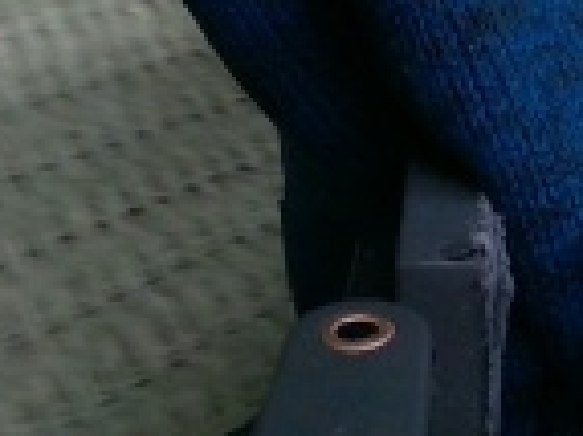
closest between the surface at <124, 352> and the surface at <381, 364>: The surface at <381, 364>
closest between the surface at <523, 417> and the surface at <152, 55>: The surface at <523, 417>
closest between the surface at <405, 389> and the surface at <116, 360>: The surface at <405, 389>
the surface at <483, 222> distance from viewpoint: 8.4 cm
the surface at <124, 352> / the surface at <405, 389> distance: 22.2 cm
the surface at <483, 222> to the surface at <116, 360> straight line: 20.8 cm
